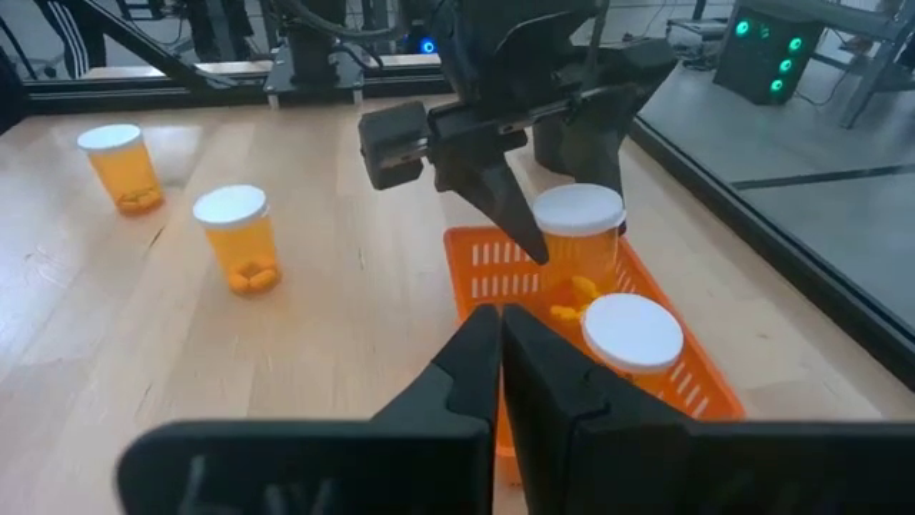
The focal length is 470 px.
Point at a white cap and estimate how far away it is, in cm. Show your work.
Position in the image: (634, 334)
Opposite edges: (586, 310), (678, 356)
Apparent size = sqrt((678 - 586)^2 + (356 - 310)^2) = 103 px
Physical size: about 4.5 cm
Depth = focal length * physical size / apparent size = 470 * 4.5 / 103 = 20.5 cm
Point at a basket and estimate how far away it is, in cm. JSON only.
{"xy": [493, 271], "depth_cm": 30.9}
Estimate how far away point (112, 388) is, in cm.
26.2
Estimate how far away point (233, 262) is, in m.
0.311
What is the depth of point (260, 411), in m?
0.253
